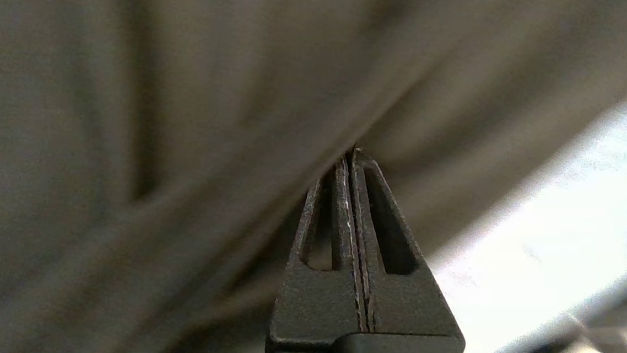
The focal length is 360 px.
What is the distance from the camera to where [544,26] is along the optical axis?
141 mm

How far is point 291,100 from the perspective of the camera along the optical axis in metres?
0.12

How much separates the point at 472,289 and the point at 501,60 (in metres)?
0.10

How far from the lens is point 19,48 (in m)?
0.10

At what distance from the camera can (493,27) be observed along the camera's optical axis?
13.6cm

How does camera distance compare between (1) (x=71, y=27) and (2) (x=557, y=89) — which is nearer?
(1) (x=71, y=27)

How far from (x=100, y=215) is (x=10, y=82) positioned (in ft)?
0.16

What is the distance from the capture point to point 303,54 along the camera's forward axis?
0.12m

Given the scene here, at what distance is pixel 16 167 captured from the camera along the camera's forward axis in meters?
0.11

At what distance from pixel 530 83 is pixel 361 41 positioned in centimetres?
7.4

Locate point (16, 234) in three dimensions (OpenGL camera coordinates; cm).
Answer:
(-10.0, -1.9, -11.9)

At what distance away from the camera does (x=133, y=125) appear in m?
0.12

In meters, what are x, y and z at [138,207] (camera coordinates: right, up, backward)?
(-0.060, -0.011, -0.122)

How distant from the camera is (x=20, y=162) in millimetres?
114

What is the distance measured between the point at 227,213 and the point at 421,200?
0.08 meters

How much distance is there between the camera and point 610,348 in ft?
0.98

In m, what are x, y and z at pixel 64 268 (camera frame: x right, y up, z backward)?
(-0.087, -0.032, -0.125)

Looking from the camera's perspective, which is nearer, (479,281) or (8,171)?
(8,171)

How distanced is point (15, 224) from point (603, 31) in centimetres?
23.2

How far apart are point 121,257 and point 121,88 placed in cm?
5.9
